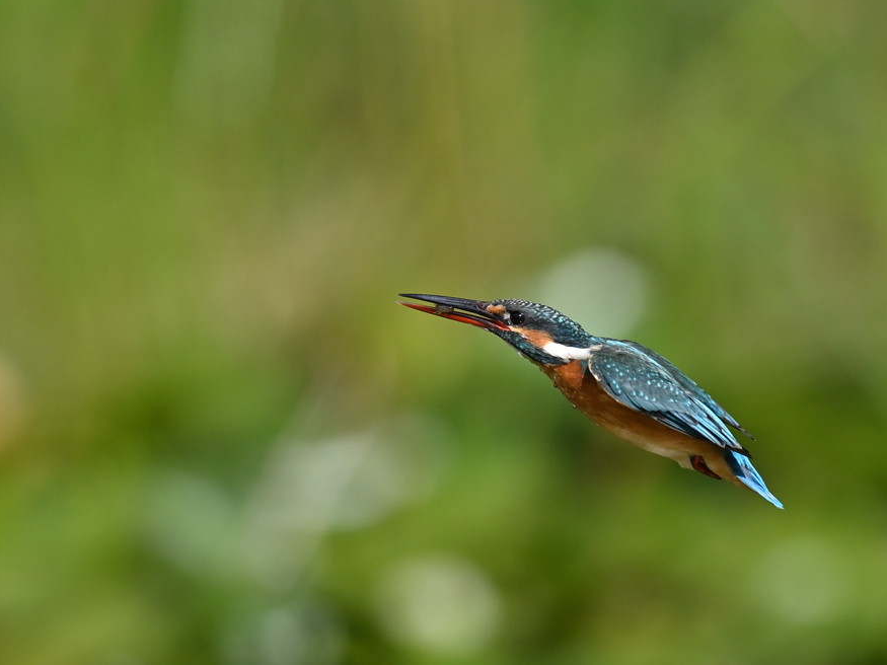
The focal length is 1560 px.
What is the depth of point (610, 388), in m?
0.579
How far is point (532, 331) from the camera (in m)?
0.614
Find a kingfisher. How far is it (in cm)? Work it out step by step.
Position in the image: (617, 387)
Edge pixels: (402, 293), (782, 505)
Span in pixels = √((782 − 402)² + (505 − 293)²) = 435 px
True span ≈ 16.5 cm
Distance from the camera = focal length × true span / span in pixels = 1560 × 16.5 / 435 = 59.2 cm
